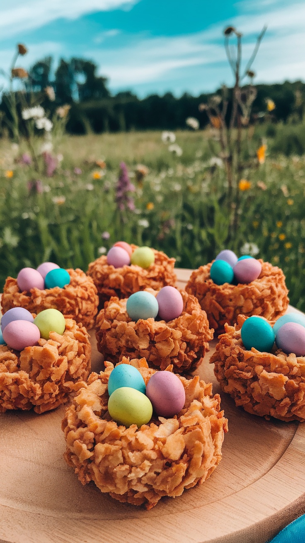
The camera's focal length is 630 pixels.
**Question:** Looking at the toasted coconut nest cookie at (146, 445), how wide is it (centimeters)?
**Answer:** Probably around 7.0cm.

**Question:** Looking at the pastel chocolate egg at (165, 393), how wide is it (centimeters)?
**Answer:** Probably around 1.7cm.

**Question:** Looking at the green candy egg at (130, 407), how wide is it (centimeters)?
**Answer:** Probably around 1.7cm.

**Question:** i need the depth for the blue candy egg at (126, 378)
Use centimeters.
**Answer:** The depth is 30.9cm.

